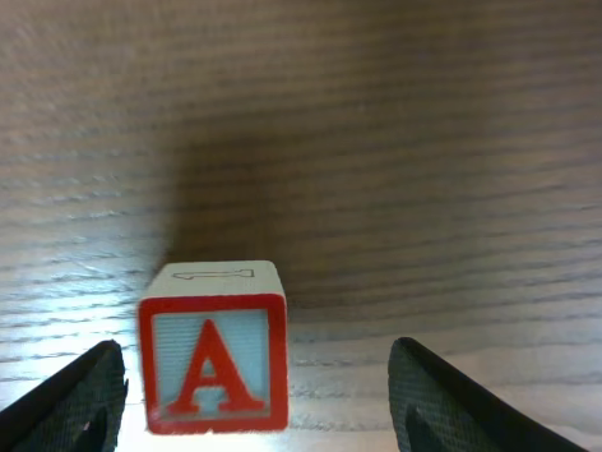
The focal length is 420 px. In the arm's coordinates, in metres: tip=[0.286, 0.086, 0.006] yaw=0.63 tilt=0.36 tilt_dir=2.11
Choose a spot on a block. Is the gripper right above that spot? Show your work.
Block: at (213, 303)
Spot straight below the gripper: (250, 372)
Error right in the picture: about -0.007 m
Error up in the picture: about 0.019 m
Picture right, in the arm's axes = (cos(yaw), sin(yaw)) = (cos(0.63), sin(0.63)) = (0.808, 0.589)
Picture up, in the arm's axes = (-sin(yaw), cos(yaw)) = (-0.589, 0.808)
Move = error right * picture right + error up * picture up = -0.007 * (0.808, 0.589) + 0.019 * (-0.589, 0.808) = (-0.017, 0.011) m
New position = tip + move = (0.286, 0.086) + (-0.017, 0.011) = (0.269, 0.097) m
Distance to move = sqrt((-0.017)^2 + 0.011^2) = 0.02025 m
Lined up (within 0.02 m)? 0.02025 >= 0.02, so no
